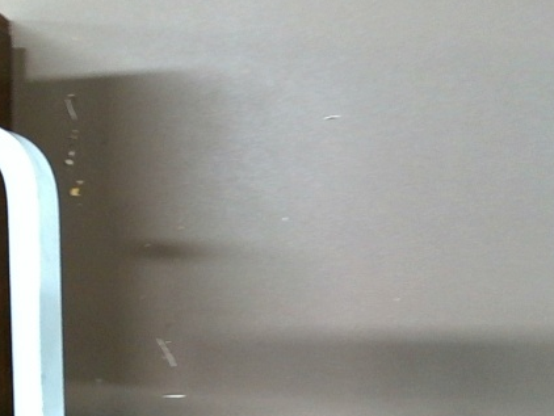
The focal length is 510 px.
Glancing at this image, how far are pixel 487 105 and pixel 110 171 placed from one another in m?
0.192

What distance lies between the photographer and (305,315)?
0.260m

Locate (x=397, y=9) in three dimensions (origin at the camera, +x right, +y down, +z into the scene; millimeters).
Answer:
(58, -96, 261)

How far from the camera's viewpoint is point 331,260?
0.260 metres

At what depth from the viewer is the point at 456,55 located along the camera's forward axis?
0.258m

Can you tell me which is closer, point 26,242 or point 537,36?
point 26,242

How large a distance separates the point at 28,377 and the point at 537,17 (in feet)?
0.863

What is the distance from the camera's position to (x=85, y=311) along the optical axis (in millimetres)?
269

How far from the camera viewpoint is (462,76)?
25.7cm

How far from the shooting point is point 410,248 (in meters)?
0.257

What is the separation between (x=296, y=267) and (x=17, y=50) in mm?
193

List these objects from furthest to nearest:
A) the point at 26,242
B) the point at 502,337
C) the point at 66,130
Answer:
the point at 66,130 > the point at 502,337 > the point at 26,242

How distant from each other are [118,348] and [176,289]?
0.047m

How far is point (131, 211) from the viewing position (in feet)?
0.883

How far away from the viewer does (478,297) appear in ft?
0.832

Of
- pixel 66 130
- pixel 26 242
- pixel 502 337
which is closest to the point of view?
pixel 26 242

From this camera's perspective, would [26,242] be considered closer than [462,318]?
Yes

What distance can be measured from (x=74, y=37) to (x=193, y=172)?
3.91 inches

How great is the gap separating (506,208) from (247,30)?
0.508 feet

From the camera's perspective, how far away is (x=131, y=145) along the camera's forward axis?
27.0 cm

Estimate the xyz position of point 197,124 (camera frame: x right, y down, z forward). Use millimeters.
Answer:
(-42, -43, 267)

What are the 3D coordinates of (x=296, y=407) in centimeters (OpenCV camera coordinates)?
(1.0, 10.4, 25.9)

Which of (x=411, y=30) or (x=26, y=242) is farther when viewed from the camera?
(x=411, y=30)
